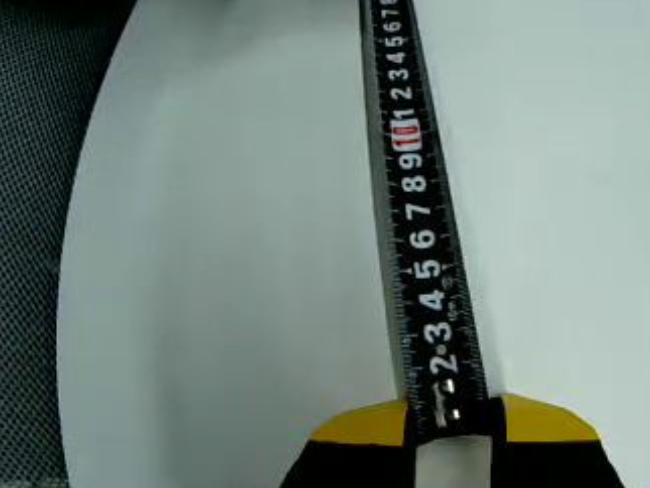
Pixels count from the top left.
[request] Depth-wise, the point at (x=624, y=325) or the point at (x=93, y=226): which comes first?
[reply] point at (x=624, y=325)
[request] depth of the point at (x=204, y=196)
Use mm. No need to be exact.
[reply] 176
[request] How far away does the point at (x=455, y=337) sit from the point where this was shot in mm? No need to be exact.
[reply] 113
